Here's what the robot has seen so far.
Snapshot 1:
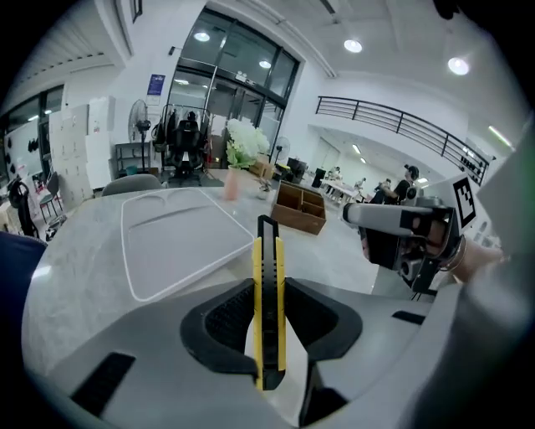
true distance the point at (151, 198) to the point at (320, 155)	594.2 cm
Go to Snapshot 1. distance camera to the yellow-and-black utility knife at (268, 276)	9.7 cm
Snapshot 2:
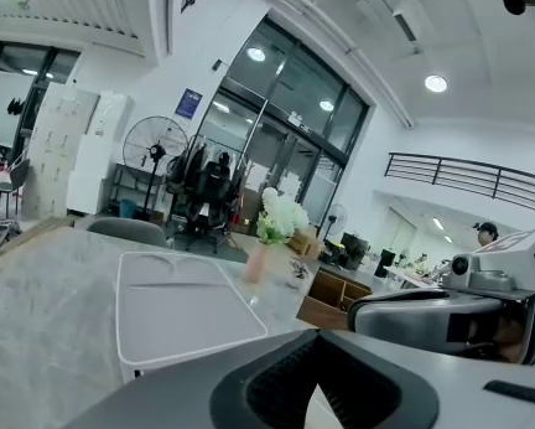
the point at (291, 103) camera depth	384.4 cm
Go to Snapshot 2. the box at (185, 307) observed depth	27.4 cm
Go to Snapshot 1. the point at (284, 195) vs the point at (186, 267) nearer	The point at (186, 267)
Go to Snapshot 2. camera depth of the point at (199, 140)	314.7 cm
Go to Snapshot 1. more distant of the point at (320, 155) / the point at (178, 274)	The point at (320, 155)
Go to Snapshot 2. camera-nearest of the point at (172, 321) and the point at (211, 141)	The point at (172, 321)
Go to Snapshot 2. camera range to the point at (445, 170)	314.1 cm
